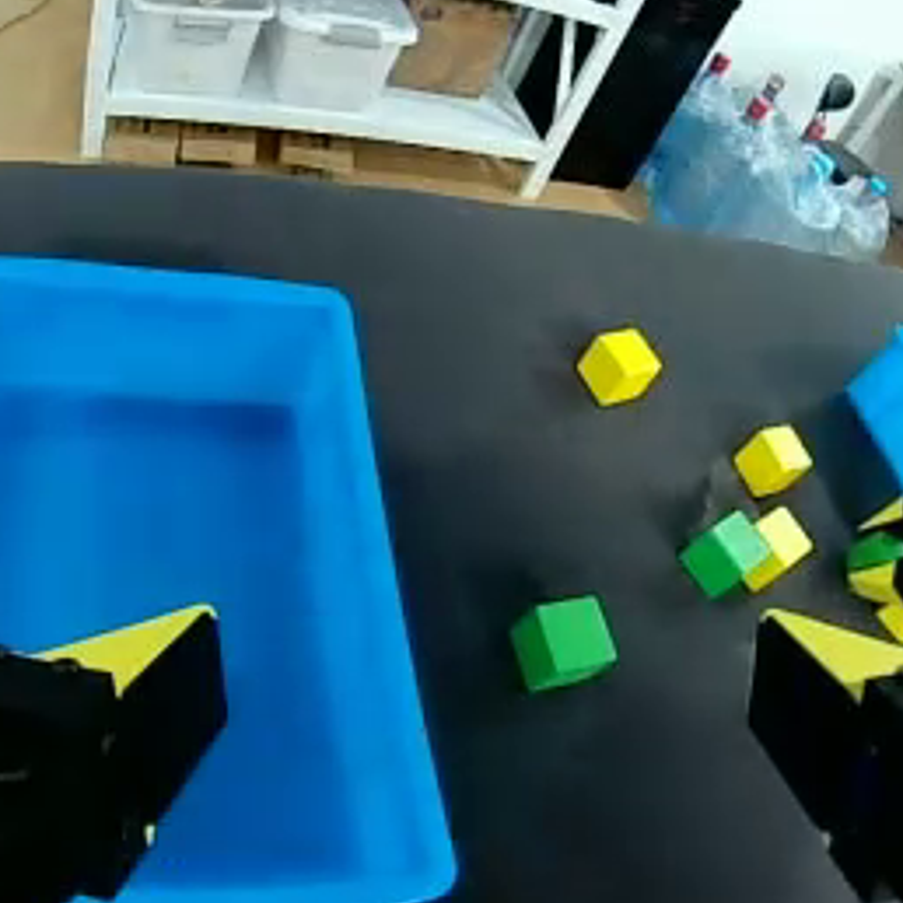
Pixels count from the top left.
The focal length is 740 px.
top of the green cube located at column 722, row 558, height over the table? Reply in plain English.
The top of the green cube located at column 722, row 558 is 2.9 centimeters above the table.
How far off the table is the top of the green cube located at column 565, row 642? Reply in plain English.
The top of the green cube located at column 565, row 642 is 2.5 centimeters above the table.
